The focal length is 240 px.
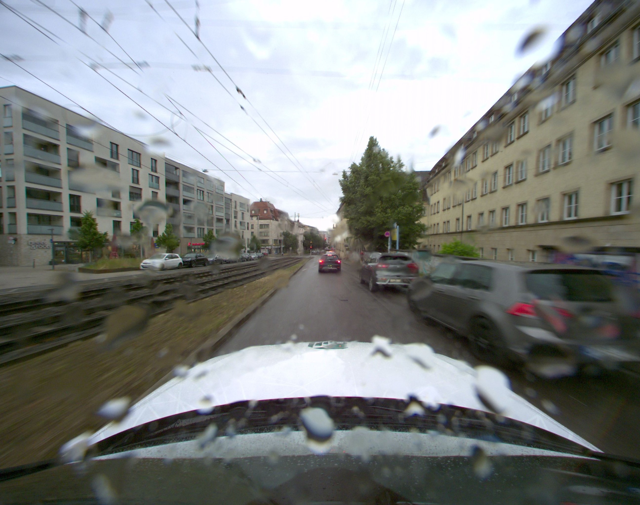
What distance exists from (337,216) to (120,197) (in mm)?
50420

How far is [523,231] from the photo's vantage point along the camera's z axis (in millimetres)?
20237

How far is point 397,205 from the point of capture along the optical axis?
85.1 feet

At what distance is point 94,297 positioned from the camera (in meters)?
7.72

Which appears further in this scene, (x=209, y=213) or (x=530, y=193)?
(x=209, y=213)

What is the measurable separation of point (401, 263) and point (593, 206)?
47.5ft

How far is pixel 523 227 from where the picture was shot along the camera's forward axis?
20.2 m

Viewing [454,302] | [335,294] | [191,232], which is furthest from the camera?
[191,232]

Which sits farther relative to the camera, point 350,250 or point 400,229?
point 350,250

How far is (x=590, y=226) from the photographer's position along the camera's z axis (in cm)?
1438

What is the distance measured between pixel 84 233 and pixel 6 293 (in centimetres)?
2100

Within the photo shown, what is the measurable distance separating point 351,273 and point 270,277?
7210mm

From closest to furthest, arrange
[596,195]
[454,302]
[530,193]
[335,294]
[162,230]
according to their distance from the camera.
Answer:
[454,302] < [335,294] < [596,195] < [530,193] < [162,230]

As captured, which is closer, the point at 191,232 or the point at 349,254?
the point at 349,254

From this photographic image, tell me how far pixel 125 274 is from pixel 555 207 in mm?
31800

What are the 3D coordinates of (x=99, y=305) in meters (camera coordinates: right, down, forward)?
(-6.42, 1.55, 6.84)

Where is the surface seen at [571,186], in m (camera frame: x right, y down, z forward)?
(16.23, -4.17, 15.73)

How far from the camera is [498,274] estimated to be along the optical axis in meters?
3.36

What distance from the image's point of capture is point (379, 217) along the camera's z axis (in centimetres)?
2266

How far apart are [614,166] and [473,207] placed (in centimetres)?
1675

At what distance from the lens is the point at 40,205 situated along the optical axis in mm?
27652

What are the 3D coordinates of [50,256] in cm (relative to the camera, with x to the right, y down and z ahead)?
(-3281, 66, 2872)

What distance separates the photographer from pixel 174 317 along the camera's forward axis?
4.85 metres
